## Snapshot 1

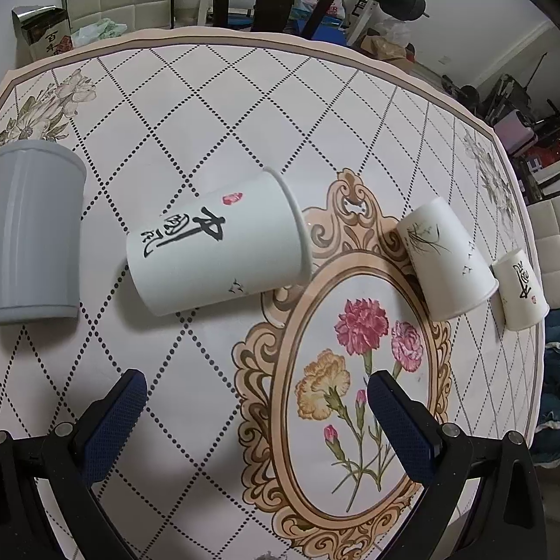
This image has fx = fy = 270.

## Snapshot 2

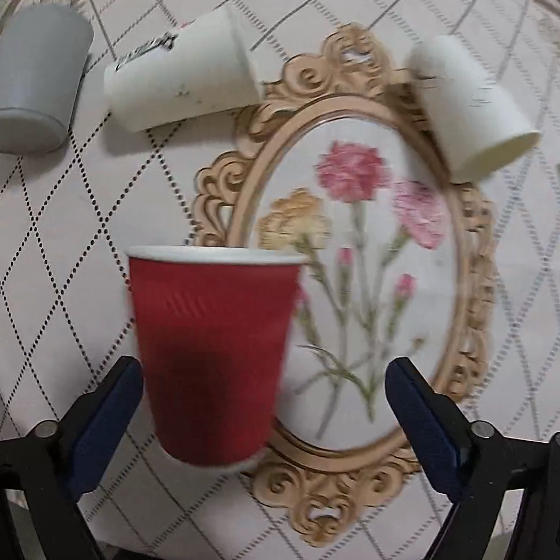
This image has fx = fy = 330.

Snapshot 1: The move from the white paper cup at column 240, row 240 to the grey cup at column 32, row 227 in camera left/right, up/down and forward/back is 10.9 cm left, 1.0 cm up and 2.3 cm back.
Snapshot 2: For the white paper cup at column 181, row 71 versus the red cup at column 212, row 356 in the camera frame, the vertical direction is up.
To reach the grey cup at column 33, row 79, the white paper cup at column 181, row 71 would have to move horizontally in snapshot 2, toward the left.
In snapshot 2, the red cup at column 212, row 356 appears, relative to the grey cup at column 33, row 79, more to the right.
